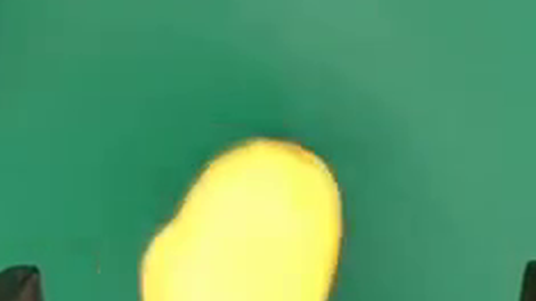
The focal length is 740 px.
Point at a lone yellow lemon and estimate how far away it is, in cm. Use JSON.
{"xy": [245, 263], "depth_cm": 19.4}
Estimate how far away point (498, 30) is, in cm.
22.0
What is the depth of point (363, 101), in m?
0.23
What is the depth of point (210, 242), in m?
0.20
